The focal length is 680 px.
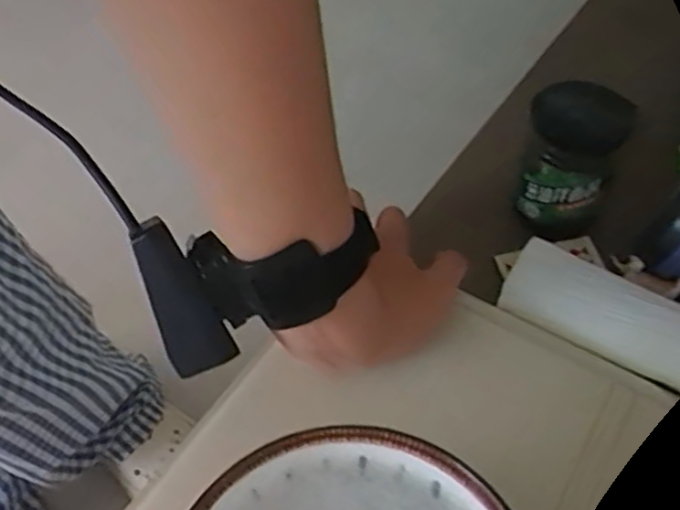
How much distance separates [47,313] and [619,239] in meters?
0.427

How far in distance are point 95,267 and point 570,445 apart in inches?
34.23

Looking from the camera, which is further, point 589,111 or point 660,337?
point 589,111

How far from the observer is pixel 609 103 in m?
0.393

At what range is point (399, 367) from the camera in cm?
35.1

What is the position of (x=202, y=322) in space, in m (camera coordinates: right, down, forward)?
(-0.061, 0.030, 0.300)

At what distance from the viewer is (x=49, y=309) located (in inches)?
21.41

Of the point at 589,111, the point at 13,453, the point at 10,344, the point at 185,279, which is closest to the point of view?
the point at 185,279

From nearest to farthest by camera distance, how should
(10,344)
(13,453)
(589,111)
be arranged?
1. (589,111)
2. (10,344)
3. (13,453)

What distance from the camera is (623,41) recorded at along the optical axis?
0.732 meters

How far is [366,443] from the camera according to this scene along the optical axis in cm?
26.3

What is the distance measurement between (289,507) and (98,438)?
500 millimetres

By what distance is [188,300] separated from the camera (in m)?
0.298

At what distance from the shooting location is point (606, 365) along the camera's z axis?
361 millimetres

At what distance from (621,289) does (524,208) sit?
9.0cm

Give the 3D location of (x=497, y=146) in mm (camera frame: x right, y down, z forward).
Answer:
(102, -70, 439)

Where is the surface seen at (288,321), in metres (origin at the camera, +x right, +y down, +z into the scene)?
(-0.022, 0.028, 0.289)

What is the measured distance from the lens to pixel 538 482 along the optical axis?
0.333 metres

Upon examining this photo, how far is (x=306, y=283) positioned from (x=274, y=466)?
7.4cm

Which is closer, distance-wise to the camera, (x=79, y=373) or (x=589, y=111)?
(x=589, y=111)

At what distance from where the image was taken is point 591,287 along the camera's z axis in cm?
38.0

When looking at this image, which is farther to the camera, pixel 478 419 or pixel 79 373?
pixel 79 373

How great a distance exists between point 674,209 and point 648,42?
38.7 cm
